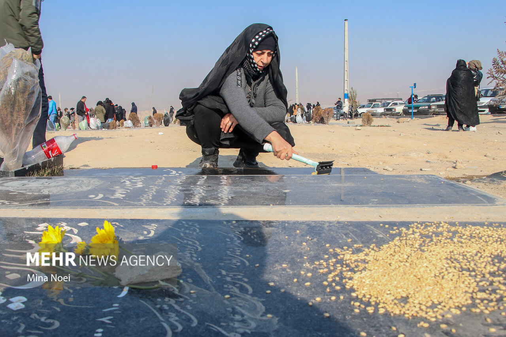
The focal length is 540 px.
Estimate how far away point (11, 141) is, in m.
3.021
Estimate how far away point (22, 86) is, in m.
3.010
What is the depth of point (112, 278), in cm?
168.2
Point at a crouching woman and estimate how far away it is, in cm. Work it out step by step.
Pixel: (240, 102)
Edges: (216, 167), (264, 24)
Apparent size = sqrt((264 - 216)**2 + (167 - 24)**2) = 151 px
Physical size ~ 88.0 cm
Distance = focal length * physical size / apparent size = 540 * 88.0 / 151 = 314.7 cm
